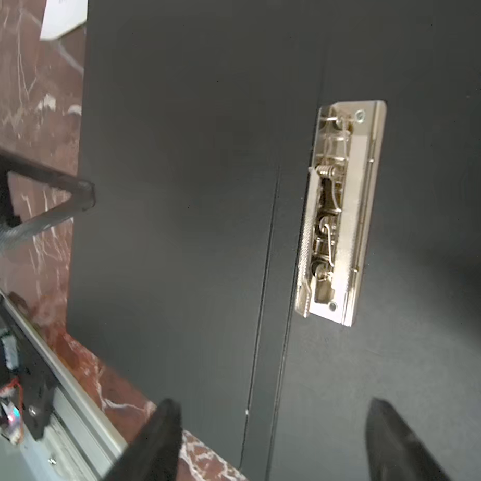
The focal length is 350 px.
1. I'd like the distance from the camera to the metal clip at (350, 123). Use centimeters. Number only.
16.8
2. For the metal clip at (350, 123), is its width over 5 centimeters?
no
